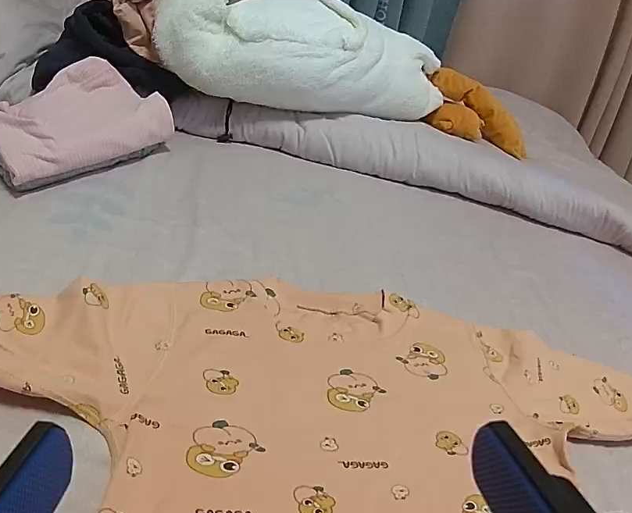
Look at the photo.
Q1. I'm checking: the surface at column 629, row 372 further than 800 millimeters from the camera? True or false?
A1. False.

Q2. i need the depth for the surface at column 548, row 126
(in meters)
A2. I'd estimate 1.299 meters.

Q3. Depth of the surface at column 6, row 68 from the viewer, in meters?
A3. Depth: 0.667 meters.

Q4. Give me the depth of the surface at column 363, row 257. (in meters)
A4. Somewhere near 0.548 meters.

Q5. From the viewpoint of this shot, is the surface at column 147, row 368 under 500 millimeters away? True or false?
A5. True.

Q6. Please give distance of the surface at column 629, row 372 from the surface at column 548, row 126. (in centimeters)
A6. About 102.5 centimeters.

